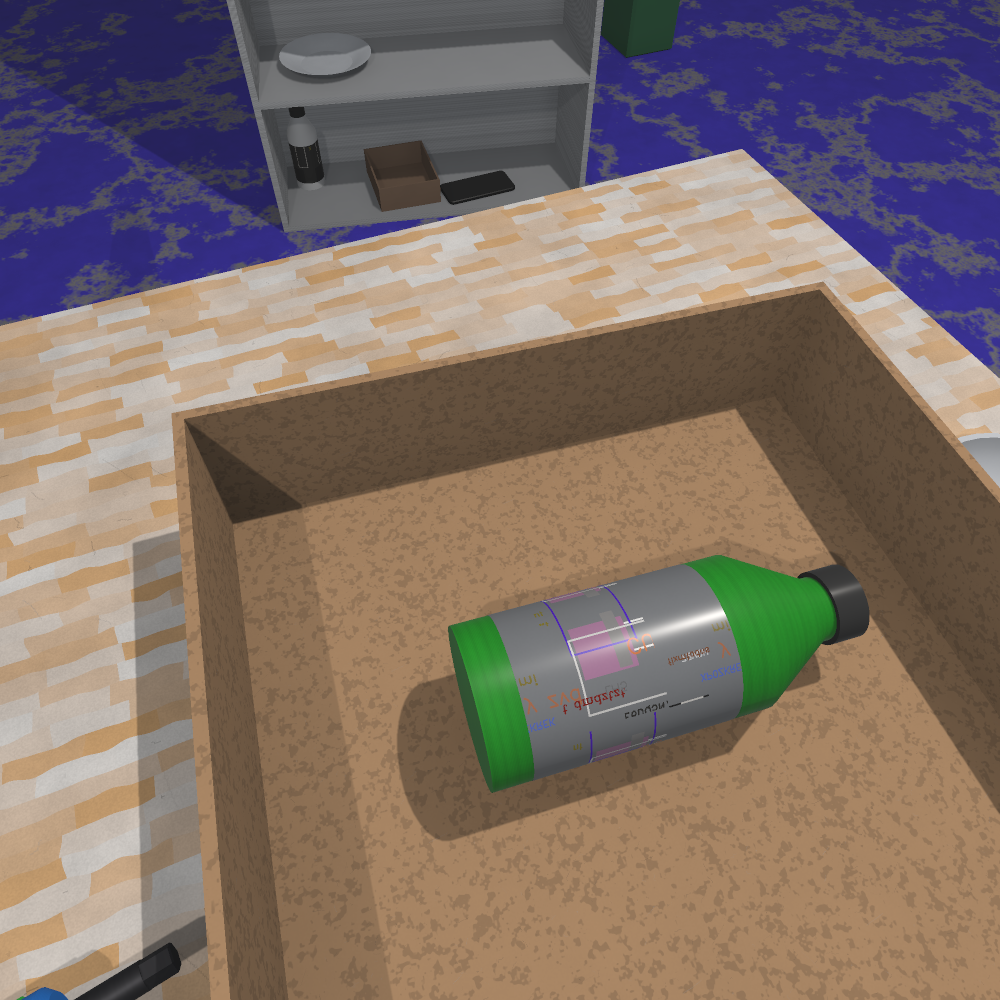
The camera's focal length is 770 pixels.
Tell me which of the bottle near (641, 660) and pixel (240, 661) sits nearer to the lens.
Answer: the bottle near (641, 660)
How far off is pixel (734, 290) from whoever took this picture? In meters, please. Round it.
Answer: 0.48m
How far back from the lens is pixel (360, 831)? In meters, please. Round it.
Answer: 0.29m
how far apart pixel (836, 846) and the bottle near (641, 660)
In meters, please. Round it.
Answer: 0.11m
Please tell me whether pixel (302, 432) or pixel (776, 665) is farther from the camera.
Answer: pixel (302, 432)
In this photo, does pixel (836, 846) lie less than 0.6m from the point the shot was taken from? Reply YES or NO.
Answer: YES
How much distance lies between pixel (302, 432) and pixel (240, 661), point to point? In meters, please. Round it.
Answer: 0.10m
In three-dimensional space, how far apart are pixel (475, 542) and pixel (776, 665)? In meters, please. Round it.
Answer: 0.15m
